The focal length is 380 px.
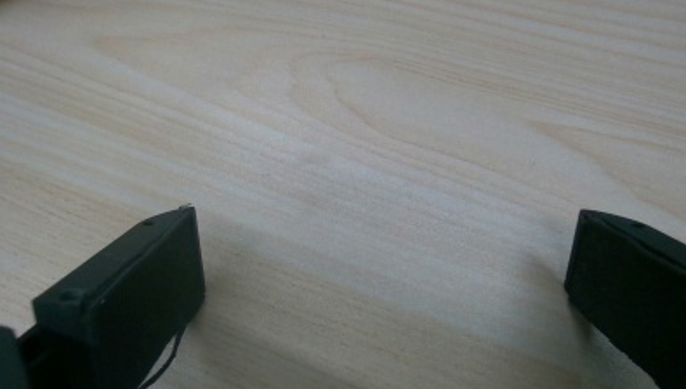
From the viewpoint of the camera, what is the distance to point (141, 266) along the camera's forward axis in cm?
6.2

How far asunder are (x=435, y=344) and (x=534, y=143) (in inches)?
2.72

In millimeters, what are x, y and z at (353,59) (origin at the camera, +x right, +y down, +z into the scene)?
(4, -48, 134)

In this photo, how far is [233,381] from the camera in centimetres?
8.8

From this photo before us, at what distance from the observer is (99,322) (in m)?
0.053

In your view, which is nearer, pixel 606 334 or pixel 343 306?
pixel 606 334

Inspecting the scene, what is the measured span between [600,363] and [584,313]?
1.2 centimetres

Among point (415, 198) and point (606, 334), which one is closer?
point (606, 334)

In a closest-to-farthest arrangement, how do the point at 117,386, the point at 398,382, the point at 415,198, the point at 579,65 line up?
the point at 117,386 → the point at 398,382 → the point at 415,198 → the point at 579,65

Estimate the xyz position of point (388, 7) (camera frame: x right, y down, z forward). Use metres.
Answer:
(0.018, -0.073, 0.146)

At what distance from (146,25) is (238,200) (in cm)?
8.6

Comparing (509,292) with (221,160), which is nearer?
(509,292)

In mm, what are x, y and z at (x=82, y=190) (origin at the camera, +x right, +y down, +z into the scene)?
(-77, -1, 112)

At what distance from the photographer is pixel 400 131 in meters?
0.119

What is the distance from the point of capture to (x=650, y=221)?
10.4 cm

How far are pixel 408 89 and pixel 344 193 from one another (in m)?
0.045

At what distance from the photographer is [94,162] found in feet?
0.383

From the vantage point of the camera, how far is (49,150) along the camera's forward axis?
0.391 ft

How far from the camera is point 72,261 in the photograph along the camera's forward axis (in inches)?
4.01

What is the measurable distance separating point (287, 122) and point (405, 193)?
4.4cm

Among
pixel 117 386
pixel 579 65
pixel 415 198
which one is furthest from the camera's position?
pixel 579 65

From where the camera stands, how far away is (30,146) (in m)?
0.120

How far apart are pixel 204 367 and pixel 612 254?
0.091 m
